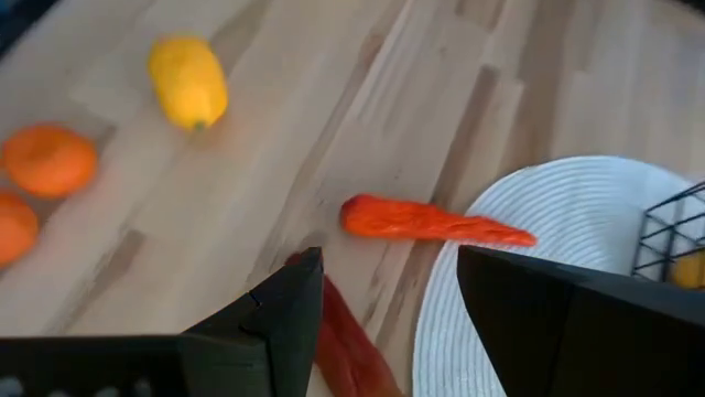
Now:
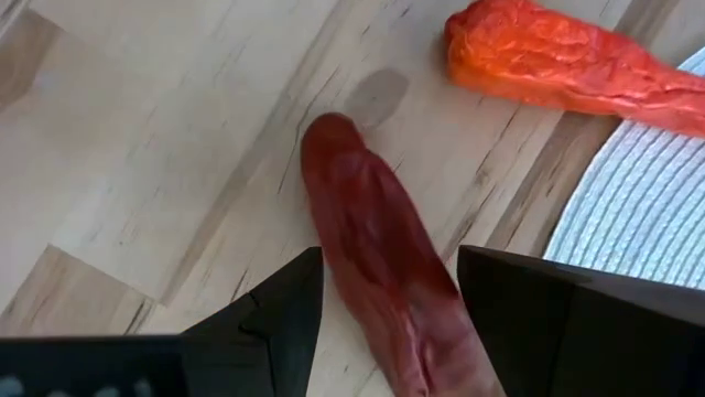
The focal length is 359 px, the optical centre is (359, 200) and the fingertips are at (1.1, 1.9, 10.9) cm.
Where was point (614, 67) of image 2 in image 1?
[425, 218]
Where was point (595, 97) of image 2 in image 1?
[419, 234]
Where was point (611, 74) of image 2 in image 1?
[424, 222]
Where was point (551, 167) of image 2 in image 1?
[413, 271]
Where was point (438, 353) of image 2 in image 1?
[362, 373]
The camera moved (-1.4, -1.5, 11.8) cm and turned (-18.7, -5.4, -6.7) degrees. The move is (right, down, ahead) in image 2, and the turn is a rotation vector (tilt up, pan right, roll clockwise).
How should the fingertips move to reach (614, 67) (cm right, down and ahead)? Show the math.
Match in image 1: (425, 218)
Lens distortion: small
Corrected for the turn = (425, 218) rotated by (18.7, 5.4, 6.7) degrees = (468, 108)
Parallax in x = 468 - 614 = -146 px
Pixels from centre = 468 - 359 = 109 px
Depth = (focal length × move right - pixels from centre × move ahead) / parallax = (359 × (-1.4) - 109 × 11.8) / (-146) = (-502.6 - 1286.2) / (-146) = -1788.8 / (-146) = 12.3 cm
Right of the camera = (x - centre x) × depth / focal length = (614 - 359) × 12.3 / 359 = 8.7 cm
Down from the camera = (y - centre y) × depth / focal length = (67 - 200) × 12.3 / 359 = -4.6 cm
From the fingertips = (right, down, depth) - fingertips = (8.7, -4.6, 12.3) - (1.1, 1.9, 10.9) = (7.6, -6.5, 1.4) cm
Would closing now pinch that exact spot? no
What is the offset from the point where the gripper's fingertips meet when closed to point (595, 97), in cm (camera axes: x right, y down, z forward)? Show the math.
Match in image 1: (419, 234)
Lens distortion: small
Corrected for the turn = (419, 234) rotated by (18.7, 5.4, 6.7) degrees = (459, 124)
Parallax in x = 459 - 595 = -136 px
Pixels from centre = 459 - 359 = 100 px
Depth = (focal length × move right - pixels from centre × move ahead) / parallax = (359 × (-1.4) - 100 × 11.8) / (-136) = (-502.6 - 1180) / (-136) = -1682.6 / (-136) = 12.4 cm
Right of the camera ≈ 8.3 cm
Down from the camera ≈ -3.6 cm
From the fingertips = (right, down, depth) - fingertips = (8.3, -3.6, 12.4) - (1.1, 1.9, 10.9) = (7.2, -5.5, 1.5) cm
Would closing now pinch that exact spot? no
